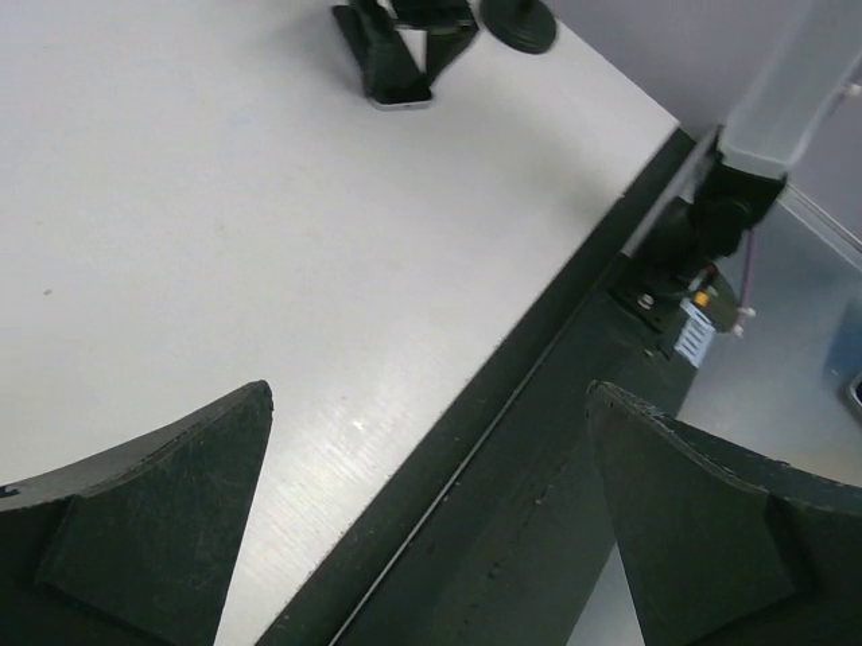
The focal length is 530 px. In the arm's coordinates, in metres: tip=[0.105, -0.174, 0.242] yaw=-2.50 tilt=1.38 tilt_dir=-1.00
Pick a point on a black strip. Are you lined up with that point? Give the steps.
Black strip: at (321, 606)
Where the gripper would land, going straight down: (309, 512)
Offset right in the picture ≈ 0.014 m
Offset up in the picture ≈ -0.055 m
Picture right, in the arm's axes = (cos(yaw), sin(yaw)) = (cos(-2.50), sin(-2.50)) = (-0.801, -0.598)
Picture up, in the arm's axes = (-sin(yaw), cos(yaw)) = (0.598, -0.801)
Move = offset right × picture right + offset up × picture up = 0.014 × (-0.801, -0.598) + (-0.055) × (0.598, -0.801) = (-0.044, 0.036) m
New position = tip + move = (0.105, -0.174) + (-0.044, 0.036) = (0.061, -0.138) m
Distance to move = √((-0.044)² + 0.036²) = 0.057 m
Lined up (within 0.02 m)? 0.057 ≥ 0.02, so no
